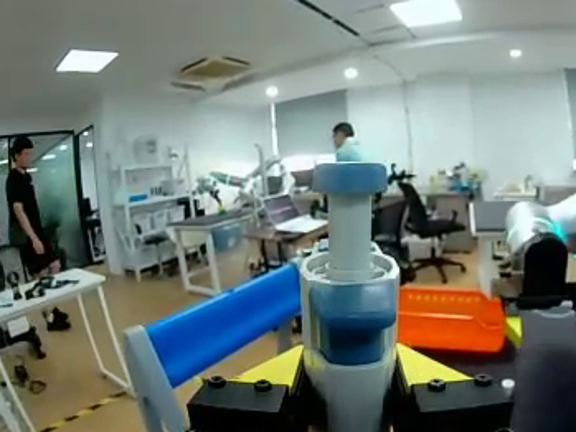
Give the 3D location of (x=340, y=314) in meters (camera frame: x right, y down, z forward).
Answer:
(0.012, 0.022, 0.076)

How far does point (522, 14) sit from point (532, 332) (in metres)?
3.46

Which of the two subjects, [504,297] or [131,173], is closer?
[504,297]

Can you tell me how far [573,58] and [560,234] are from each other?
15.893 ft

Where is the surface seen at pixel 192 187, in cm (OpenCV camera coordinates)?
(-147.9, -43.7, 525.2)

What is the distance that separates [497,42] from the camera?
123.99 inches

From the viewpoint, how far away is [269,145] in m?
6.61

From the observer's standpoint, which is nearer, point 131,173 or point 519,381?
point 519,381

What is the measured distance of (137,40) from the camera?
295.5cm

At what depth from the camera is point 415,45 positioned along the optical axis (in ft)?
11.62

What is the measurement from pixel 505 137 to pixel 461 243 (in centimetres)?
195.8

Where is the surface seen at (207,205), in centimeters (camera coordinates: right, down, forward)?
(-124.9, -16.3, 531.1)

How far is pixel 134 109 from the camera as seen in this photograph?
15.285ft

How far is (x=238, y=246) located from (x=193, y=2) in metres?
3.71

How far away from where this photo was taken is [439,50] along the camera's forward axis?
3667 mm

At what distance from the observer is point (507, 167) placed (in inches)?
173.92

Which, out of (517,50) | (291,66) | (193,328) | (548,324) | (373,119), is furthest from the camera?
(373,119)

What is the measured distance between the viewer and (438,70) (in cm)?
452.0

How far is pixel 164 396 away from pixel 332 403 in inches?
11.51

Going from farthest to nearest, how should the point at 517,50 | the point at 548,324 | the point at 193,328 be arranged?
1. the point at 517,50
2. the point at 548,324
3. the point at 193,328

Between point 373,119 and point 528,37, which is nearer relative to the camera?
point 528,37

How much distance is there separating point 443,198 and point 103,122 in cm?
459.2

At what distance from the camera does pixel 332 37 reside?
3533 millimetres
